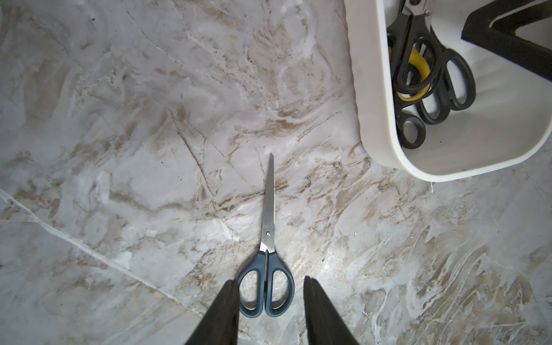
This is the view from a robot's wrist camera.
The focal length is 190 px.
Q: lateral delta fingertips to the heaped scissors seen at x=265, y=264
A: 0.8cm to the left
Q: What's the range from the camera to the heaped scissors seen at x=265, y=264?
A: 21.0cm
